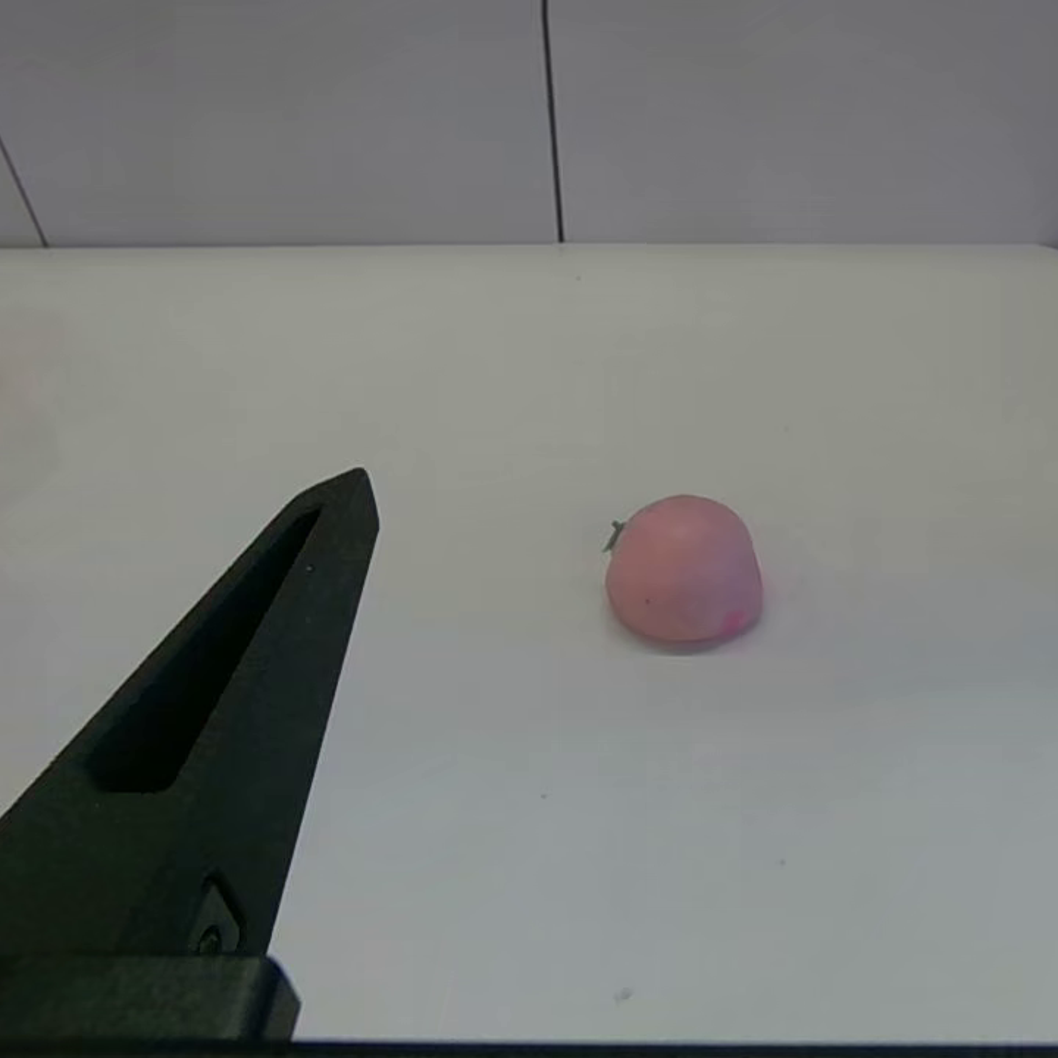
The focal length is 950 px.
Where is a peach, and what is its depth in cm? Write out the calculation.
Position in the image: (684, 569)
Edges: (662, 499), (699, 649)
Size in the image = sqrt((699 - 662)^2 + (649 - 499)^2) = 154 px
Physical size: about 5.9 cm
Depth = focal length * physical size / size in the image = 950 * 5.9 / 154 = 36.4 cm
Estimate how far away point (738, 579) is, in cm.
35.3
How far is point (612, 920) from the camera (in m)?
0.284
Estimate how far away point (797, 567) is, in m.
0.407
